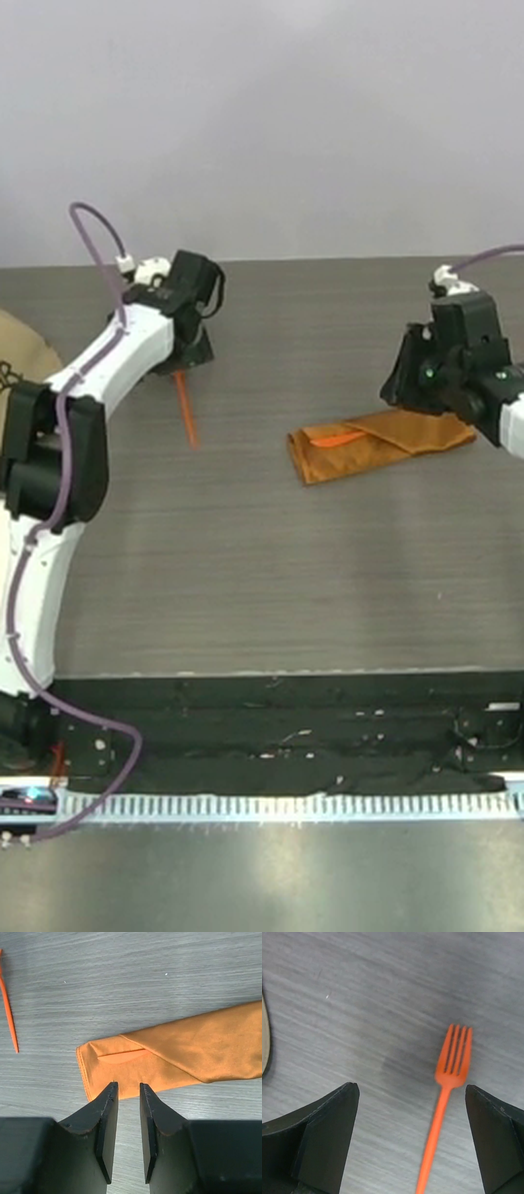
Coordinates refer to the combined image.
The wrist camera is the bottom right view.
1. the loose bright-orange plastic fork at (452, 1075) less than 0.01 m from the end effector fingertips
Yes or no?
No
